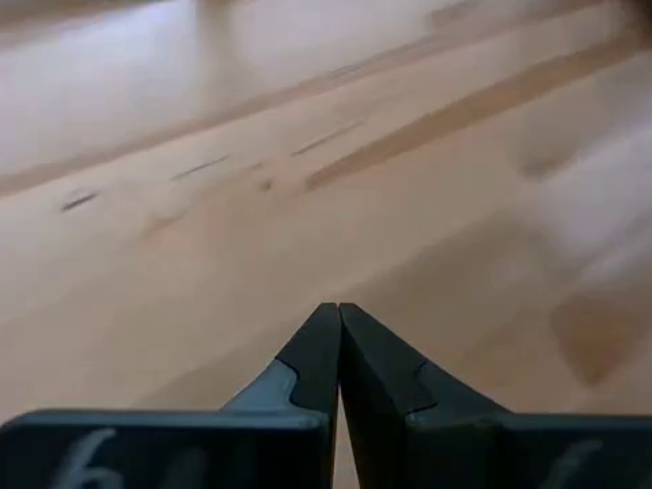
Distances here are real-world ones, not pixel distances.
**Estimate the distance that separates point column 459, row 298 and point column 160, row 137. Tell me briefly.**
roughly 14.5 centimeters

**Estimate the distance that separates point column 596, row 342 and point column 64, row 391. Tell me briefly.**
roughly 22.3 centimeters

**Estimate the distance that separates point column 579, row 185 and point column 408, row 306. Tell me briefly.**
roughly 12.9 centimeters

**What depth would a depth sensor at the camera report for point column 459, row 298? Tell me briefly.**
About 19.6 centimeters.

**Point column 64, row 391: more than 20 centimeters from the lens or not? Reply YES or NO.**
NO.

**Pick the nearer of point column 579, row 185 and point column 596, row 342. Answer in a sentence.**
Pretty sure it's point column 596, row 342.

**Is it point column 516, row 178 or point column 408, row 306 that's farther from the camera? Tell me briefly.**
point column 516, row 178

